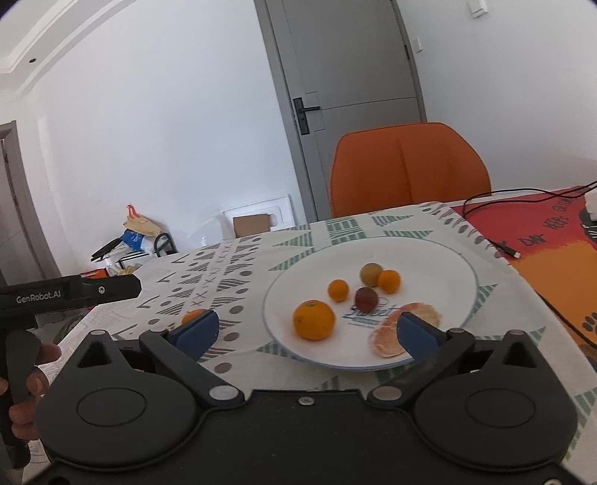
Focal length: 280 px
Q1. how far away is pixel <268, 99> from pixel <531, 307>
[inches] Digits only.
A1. 65.3

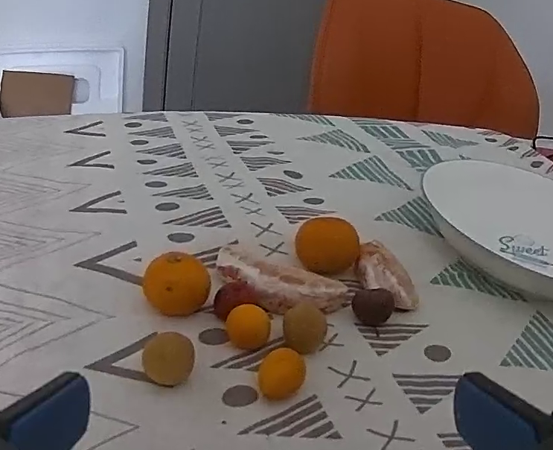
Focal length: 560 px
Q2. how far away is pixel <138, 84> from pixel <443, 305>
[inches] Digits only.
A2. 61.3

